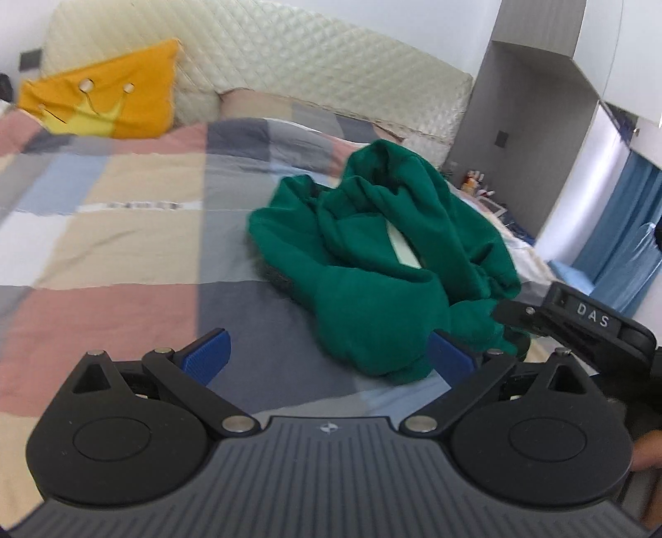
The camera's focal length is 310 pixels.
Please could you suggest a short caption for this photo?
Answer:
Gripper facing crumpled green fabric on a bed
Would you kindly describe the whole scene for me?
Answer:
A black gripper with blue pads reaches toward a crumpled green garment or cloth on a bed with checked, multicoloured bedding. A yellow pillow with a crown design rests near a pale quilted headboard. On the right are a grey and white cabinet and a blue curtain.
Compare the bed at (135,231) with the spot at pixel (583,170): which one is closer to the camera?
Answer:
The bed at (135,231).
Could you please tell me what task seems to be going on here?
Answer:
Handling a garment on a bed
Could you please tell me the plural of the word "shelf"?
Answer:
Shelves
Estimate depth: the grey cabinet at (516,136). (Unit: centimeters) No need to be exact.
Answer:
134 centimetres.
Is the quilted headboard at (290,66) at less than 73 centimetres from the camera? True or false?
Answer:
False.
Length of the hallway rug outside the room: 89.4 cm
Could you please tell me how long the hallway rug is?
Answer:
89.4 cm
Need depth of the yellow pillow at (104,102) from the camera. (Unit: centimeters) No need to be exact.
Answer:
63 centimetres.
